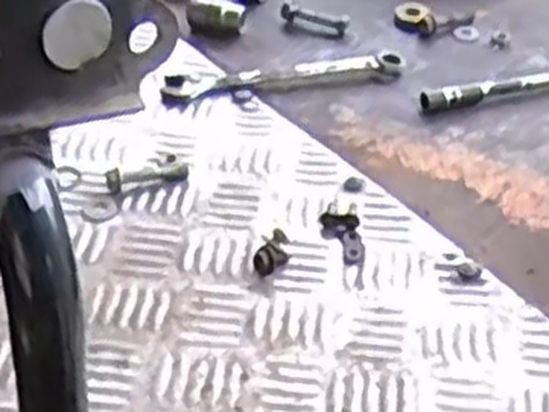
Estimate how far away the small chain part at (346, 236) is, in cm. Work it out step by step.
Opposite edges: (349, 209), (349, 265)
True size across the line of sight ≈ 3.1 cm
Size in pixels = 265 - 209 = 56 px
Focal length ≈ 990 px
Distance = focal length × true size / size in pixels = 990 × 3.1 / 56 = 54.8 cm
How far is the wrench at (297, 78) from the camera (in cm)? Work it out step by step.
Opposite edges: (160, 88), (405, 62)
True size across the line of sight ≈ 16.3 cm
Size in pixels = √((405 - 160)² + (88 - 62)²) = 246 px
Distance = focal length × true size / size in pixels = 990 × 16.3 / 246 = 65.6 cm
